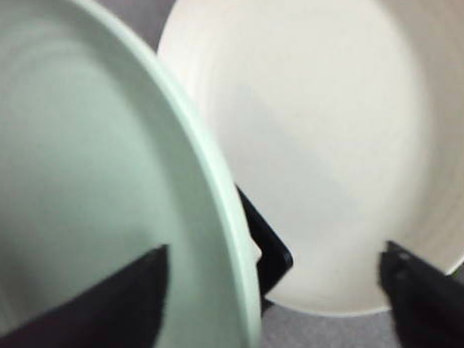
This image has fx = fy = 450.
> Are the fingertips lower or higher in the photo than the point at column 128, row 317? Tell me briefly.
The fingertips are higher in the photo.
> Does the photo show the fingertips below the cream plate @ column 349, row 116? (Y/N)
Y.
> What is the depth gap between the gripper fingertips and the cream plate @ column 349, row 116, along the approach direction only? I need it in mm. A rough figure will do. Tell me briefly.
About 116 mm.
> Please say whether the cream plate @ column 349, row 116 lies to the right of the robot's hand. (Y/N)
Y
